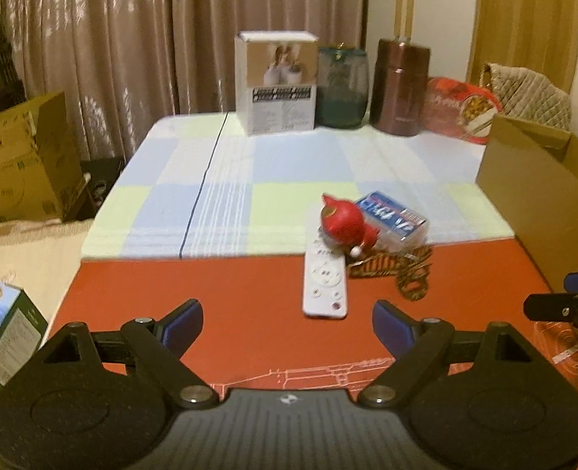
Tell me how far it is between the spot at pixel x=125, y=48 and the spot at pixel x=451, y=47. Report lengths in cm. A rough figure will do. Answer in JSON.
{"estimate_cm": 135}

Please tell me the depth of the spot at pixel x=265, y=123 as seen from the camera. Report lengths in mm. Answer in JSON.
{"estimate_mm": 551}

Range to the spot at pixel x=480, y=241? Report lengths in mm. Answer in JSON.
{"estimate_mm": 352}

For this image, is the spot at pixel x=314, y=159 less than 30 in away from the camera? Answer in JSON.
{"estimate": true}

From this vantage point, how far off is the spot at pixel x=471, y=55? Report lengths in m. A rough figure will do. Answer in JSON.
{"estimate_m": 0.60}

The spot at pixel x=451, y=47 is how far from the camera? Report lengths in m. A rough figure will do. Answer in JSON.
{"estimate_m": 0.67}

